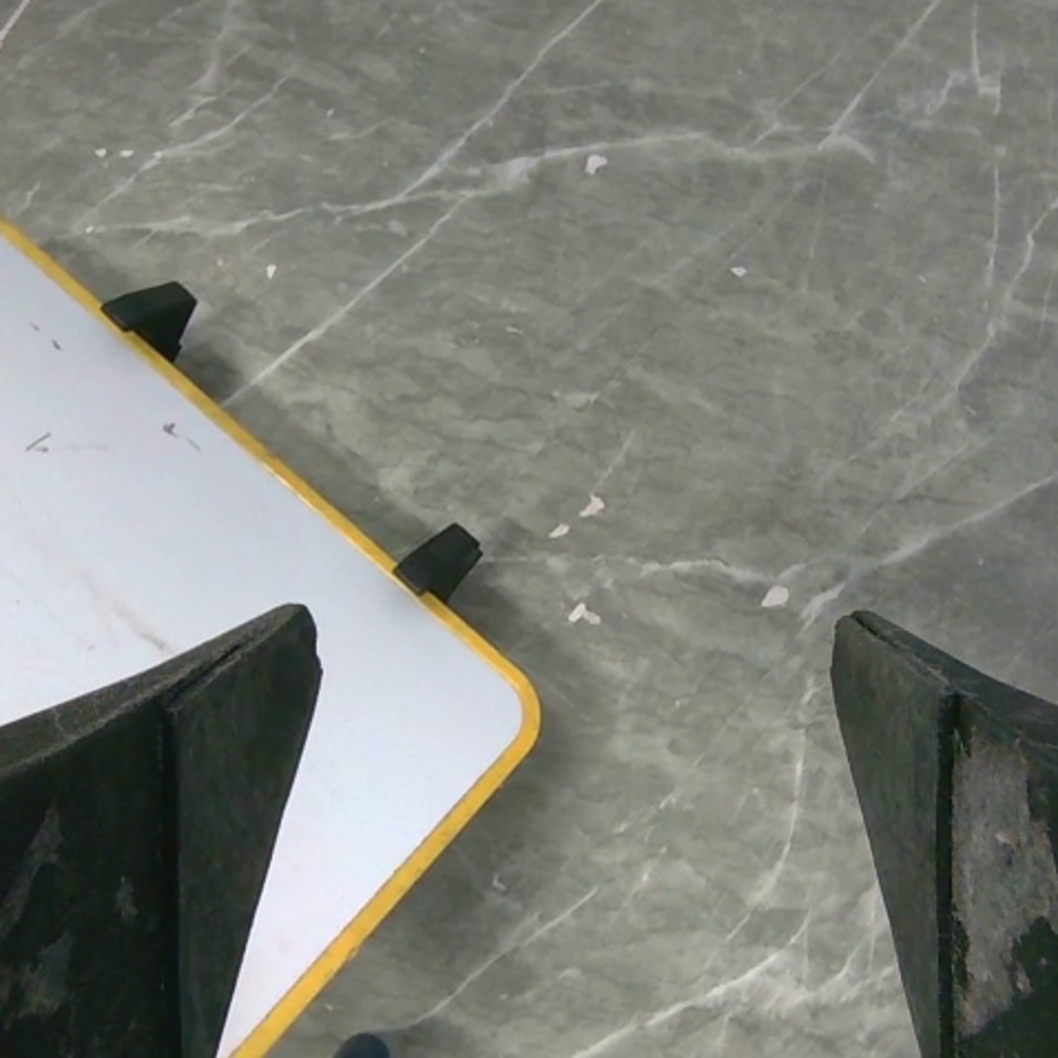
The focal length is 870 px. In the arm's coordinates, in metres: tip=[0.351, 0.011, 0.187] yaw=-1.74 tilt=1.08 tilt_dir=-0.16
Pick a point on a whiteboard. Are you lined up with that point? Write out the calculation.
Whiteboard: at (87, 521)
Going straight down, the gripper lands at: (600, 661)
Offset right in the image ≈ -0.162 m
Offset up in the image ≈ 0.040 m
Image right, in the arm's axes = (cos(yaw), sin(yaw)) = (cos(-1.74), sin(-1.74)) = (-0.168, -0.986)
Image up, in the arm's axes = (-sin(yaw), cos(yaw)) = (0.986, -0.168)
Move = offset right × image right + offset up × image up = -0.162 × (-0.168, -0.986) + 0.040 × (0.986, -0.168) = (0.067, 0.153) m
Target = tip + move = (0.351, 0.011) + (0.067, 0.153) = (0.418, 0.164) m
Length of the move = √(0.067² + 0.153²) = 0.167 m
Lined up (within 0.02 m)? 0.167 ≥ 0.02, so no
